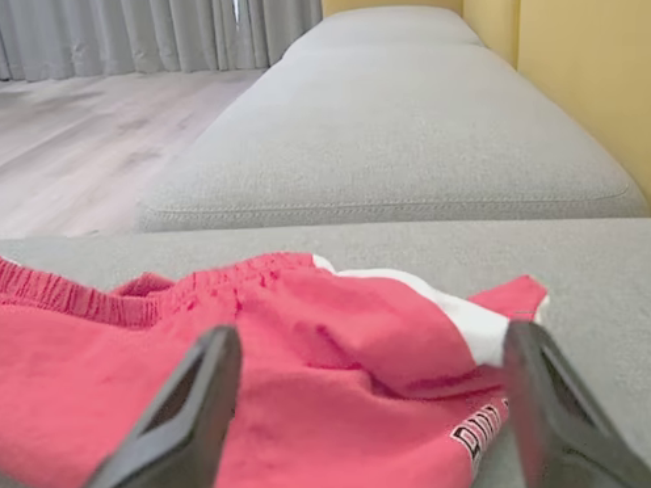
Which is nearer to the camera, would you say: the spot at (362,433) or the spot at (7,344)?

The spot at (362,433).

How much greater is the camera distance to the spot at (625,356) than to the spot at (318,356)?

~5.4 cm.

What's farther from the viewpoint: the spot at (152,9) or the spot at (320,337)?

The spot at (152,9).

Estimate the distance between the camera and the spot at (492,457).

~24.2 cm.

Distance of the spot at (492,457) relative to the spot at (320,337)?

~8.1 cm.

